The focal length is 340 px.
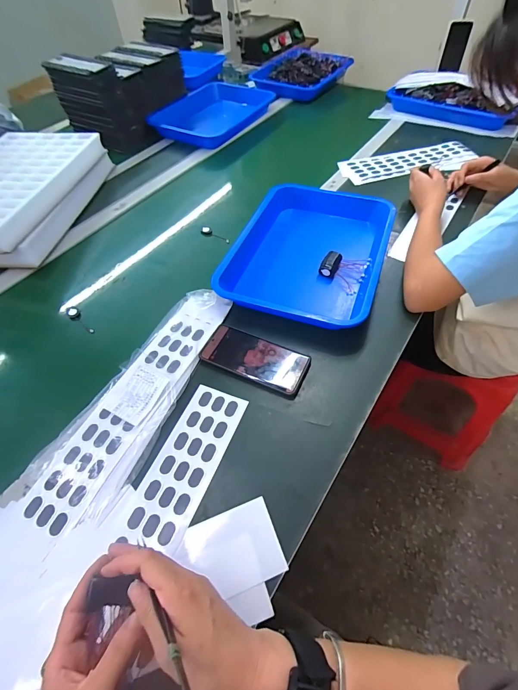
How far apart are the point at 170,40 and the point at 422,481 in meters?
1.822

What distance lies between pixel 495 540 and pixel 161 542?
1.028 meters

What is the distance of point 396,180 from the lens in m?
0.818

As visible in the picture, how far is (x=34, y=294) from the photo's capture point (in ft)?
2.277

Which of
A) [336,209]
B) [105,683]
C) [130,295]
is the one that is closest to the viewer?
[105,683]

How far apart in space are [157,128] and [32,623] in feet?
3.556

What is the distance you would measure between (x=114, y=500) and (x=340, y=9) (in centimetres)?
277.9

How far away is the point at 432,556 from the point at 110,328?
40.82 inches

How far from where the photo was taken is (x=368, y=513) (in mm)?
1023

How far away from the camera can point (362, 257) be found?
2.117 ft

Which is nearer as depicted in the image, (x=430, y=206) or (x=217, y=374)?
(x=217, y=374)

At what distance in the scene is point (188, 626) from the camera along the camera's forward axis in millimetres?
269

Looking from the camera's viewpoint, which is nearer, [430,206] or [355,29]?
[430,206]

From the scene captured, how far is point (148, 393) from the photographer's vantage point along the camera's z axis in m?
0.482

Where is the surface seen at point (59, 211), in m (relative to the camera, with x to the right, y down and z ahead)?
(-0.421, -0.282, 0.719)

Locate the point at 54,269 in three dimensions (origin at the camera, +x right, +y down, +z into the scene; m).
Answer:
(-0.426, -0.157, 0.708)

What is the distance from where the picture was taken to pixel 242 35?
4.966ft

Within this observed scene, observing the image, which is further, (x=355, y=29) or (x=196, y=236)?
(x=355, y=29)

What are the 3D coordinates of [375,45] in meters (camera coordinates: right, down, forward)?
(0.706, -1.817, 2.062)

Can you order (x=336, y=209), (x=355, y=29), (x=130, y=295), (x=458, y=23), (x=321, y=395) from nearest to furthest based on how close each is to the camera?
(x=321, y=395)
(x=130, y=295)
(x=336, y=209)
(x=458, y=23)
(x=355, y=29)

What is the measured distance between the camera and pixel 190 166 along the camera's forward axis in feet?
2.948

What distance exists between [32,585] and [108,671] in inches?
6.33

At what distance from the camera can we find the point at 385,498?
3.408 feet
